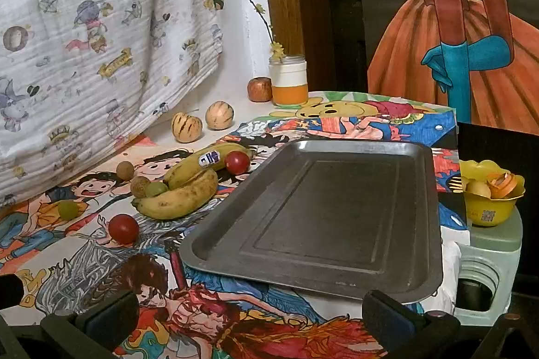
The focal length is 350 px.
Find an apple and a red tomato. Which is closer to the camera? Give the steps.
Apple: at (259, 89), depth: about 76.0 cm
Red tomato: at (123, 228), depth: about 31.2 cm
Comparison: 31.2 < 76.0
Answer: red tomato
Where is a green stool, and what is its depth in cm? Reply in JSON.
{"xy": [487, 261], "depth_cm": 65.2}
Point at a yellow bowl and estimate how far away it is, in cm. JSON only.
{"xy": [489, 194], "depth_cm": 63.6}
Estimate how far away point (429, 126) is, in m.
0.440
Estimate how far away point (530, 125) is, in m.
0.675
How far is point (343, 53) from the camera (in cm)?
89.2
